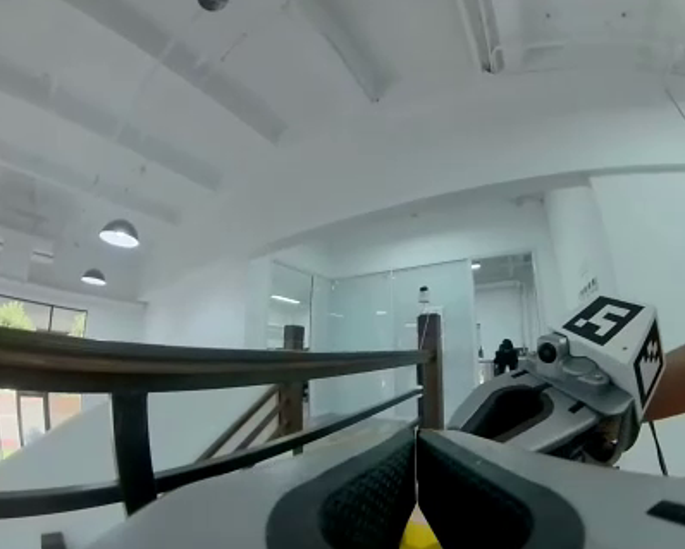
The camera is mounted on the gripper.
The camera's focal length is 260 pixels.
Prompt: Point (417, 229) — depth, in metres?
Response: 4.595 metres

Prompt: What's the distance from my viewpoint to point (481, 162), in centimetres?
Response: 201.9 centimetres

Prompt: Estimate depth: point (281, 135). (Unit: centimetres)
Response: 389.1 centimetres

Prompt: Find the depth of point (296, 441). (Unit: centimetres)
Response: 71.7 centimetres

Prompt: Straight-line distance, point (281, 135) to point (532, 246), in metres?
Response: 4.282 metres

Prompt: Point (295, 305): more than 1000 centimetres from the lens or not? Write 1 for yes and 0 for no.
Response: 0

